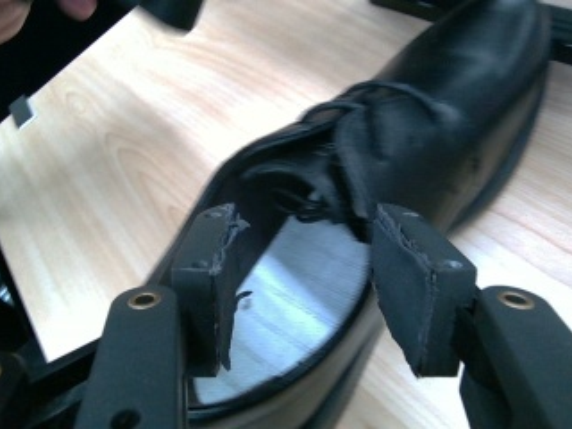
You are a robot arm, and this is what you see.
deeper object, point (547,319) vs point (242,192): point (242,192)
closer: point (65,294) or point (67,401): point (67,401)
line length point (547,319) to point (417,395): 5.3 inches
